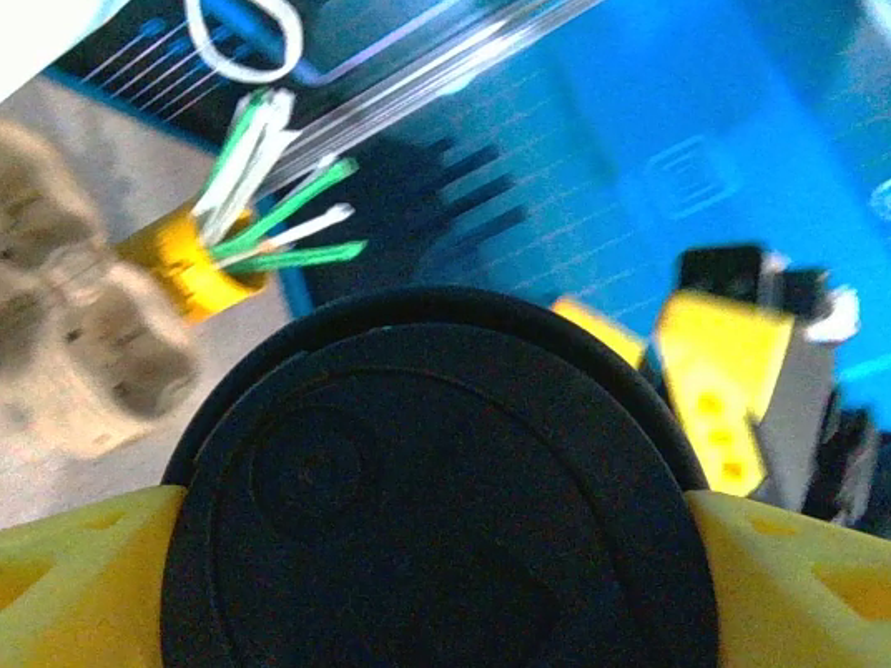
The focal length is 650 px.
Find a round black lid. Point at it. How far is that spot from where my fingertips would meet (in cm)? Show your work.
Where the fingertips would meet: pixel (430, 525), depth ≈ 9.3 cm
Round black lid: pixel (428, 504), depth ≈ 8.1 cm
Ahead = object depth − fingertip depth = 8.1 − 9.3 = -1.2 cm
Right of the fingertips ≈ -0.1 cm
Down from the fingertips ≈ -0.7 cm
Straight-line distance = √(ahead² + right² + down²) = √((-1.2)² + (-0.1)² + (-0.7)²) = 1.4 cm
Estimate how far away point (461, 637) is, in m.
0.07
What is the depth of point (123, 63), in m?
0.63
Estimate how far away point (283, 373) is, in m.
0.09
